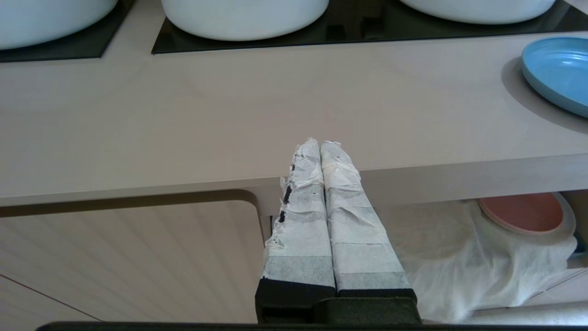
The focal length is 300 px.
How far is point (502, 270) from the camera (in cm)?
73.6
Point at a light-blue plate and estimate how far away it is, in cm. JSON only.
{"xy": [556, 55], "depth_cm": 47.5}
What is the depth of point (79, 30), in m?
0.540
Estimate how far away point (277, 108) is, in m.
0.405
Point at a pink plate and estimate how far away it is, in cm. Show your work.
Position in the image: (527, 213)
Opposite edges: (489, 217), (562, 212)
Apparent size = √((562 − 489)² + (217 − 212)²) = 73 px
Actual size ≈ 18.2 cm
Depth = focal length × actual size / apparent size = 300 × 18.2 / 73 = 74.8 cm
